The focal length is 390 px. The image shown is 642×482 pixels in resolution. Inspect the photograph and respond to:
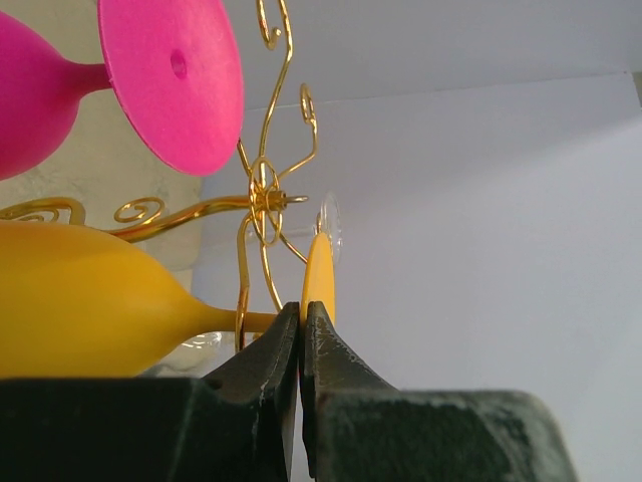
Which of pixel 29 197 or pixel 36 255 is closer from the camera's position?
pixel 36 255

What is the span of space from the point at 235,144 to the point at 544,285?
2.467 ft

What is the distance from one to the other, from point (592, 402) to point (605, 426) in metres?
0.043

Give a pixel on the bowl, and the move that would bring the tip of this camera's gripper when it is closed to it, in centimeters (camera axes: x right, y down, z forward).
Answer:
[81, 301], offset (-6.5, -0.8, -3.2)

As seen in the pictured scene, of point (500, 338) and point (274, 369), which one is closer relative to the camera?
point (274, 369)

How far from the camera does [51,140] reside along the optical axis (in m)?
0.157

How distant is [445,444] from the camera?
2.9 cm

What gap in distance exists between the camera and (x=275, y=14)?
0.677 meters

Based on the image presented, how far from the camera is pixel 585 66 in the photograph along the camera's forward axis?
785 mm

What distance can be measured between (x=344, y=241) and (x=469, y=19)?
1.531 ft

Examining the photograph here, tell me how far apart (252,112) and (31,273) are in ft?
2.911

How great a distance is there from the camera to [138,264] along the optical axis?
0.132 metres

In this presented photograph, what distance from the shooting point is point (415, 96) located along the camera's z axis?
0.868 metres

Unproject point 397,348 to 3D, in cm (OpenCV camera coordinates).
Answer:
(14.0, 20.4, 76.2)

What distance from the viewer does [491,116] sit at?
0.831m

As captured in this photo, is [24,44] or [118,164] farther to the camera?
[118,164]

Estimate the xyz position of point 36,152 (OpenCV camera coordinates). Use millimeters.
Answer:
(-117, -37, 156)

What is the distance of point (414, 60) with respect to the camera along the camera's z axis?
0.778m
